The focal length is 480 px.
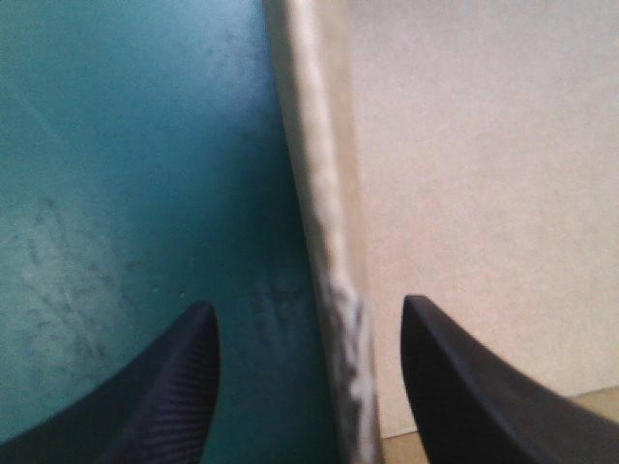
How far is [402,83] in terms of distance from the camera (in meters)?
0.173

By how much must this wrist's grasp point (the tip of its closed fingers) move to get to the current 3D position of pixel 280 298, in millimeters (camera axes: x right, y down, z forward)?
(-11, 3, 64)

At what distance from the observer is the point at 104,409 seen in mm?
72

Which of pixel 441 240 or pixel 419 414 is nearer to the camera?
pixel 419 414

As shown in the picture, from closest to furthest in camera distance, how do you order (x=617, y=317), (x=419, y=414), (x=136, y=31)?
(x=419, y=414) → (x=136, y=31) → (x=617, y=317)

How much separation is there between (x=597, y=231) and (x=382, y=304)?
8.9cm

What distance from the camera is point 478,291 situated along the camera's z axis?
0.624 ft

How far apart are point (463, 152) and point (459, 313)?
0.064 metres

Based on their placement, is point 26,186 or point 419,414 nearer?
point 419,414

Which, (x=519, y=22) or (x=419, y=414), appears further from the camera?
(x=519, y=22)

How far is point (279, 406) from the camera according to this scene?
19.2 cm

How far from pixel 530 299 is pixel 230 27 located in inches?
6.08

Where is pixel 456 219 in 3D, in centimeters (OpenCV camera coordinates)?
(5.8, 0.4, 18.4)

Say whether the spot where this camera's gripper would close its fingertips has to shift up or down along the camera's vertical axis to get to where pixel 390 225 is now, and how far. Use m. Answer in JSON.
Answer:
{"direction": "up", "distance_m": 0.025}

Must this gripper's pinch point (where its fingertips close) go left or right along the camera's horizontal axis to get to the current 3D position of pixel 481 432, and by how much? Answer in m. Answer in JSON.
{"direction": "right", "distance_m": 0.024}

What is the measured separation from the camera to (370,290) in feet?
0.609

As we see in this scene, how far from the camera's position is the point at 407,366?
113mm

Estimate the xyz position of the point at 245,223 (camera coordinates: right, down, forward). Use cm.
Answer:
(-2.2, 0.6, 17.8)

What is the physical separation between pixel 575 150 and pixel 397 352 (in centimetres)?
10.3

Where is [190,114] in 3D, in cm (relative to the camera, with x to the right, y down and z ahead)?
(-4.1, -3.3, 16.9)

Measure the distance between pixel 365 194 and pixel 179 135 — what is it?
7.1 centimetres

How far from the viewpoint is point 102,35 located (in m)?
0.162

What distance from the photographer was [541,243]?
0.189 metres

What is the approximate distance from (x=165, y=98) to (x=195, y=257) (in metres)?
0.058

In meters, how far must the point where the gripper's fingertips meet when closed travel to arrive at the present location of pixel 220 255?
0.069

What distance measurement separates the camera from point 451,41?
6.77 inches

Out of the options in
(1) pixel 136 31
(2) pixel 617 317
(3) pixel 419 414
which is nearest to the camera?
(3) pixel 419 414
